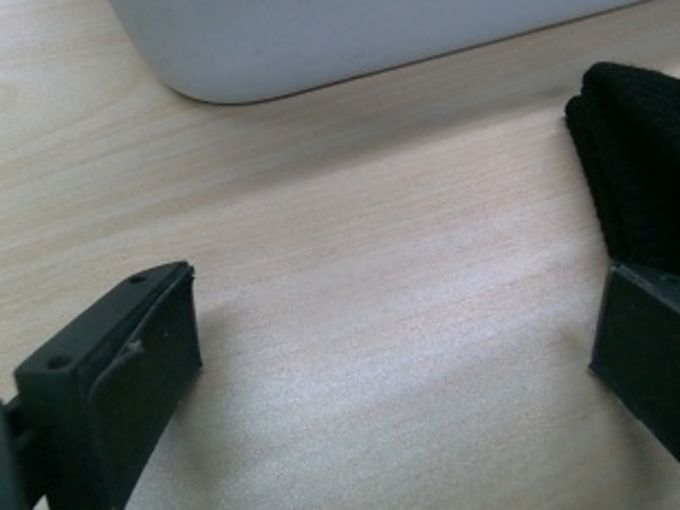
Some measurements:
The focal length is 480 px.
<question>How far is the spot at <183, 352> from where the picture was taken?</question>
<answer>Its depth is about 8.3 cm.</answer>
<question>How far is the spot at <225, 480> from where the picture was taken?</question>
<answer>Its depth is about 9.0 cm.</answer>
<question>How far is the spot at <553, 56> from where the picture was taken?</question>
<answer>Its depth is about 14.4 cm.</answer>
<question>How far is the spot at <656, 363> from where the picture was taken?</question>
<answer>Its depth is about 7.3 cm.</answer>
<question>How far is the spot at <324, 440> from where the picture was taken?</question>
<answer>Its depth is about 9.3 cm.</answer>
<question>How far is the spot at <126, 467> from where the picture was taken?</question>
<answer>Its depth is about 6.4 cm.</answer>
